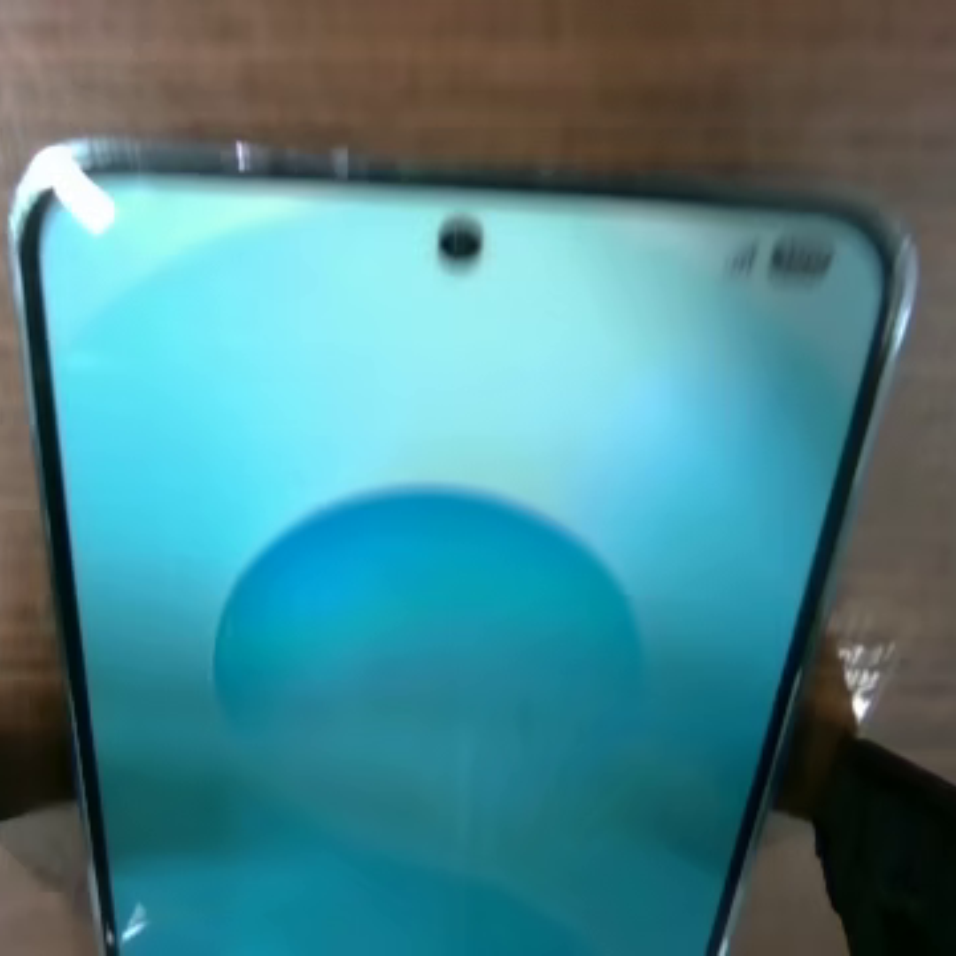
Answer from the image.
Which horizontal and vertical shift centers the end effector on the phone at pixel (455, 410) in meters? 0.004 m to the right / 0.046 m up
What's the depth to the phone in meters? around 0.072 m
